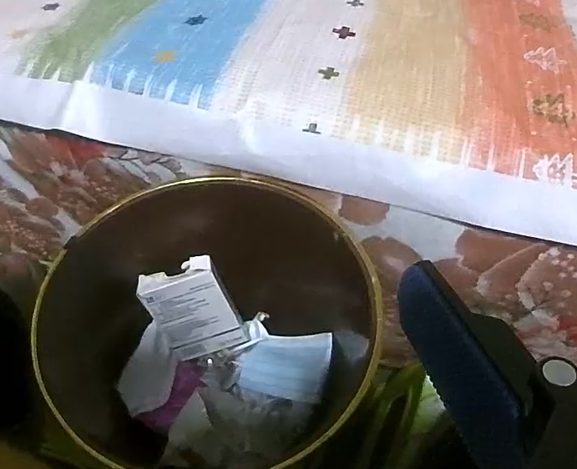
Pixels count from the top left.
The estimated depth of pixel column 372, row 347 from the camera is 323mm.
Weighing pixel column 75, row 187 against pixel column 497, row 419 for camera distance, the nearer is pixel column 497, row 419.
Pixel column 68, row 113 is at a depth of 411mm.
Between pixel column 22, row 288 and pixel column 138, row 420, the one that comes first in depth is pixel column 138, row 420.
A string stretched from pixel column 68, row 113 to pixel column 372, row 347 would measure 315mm.
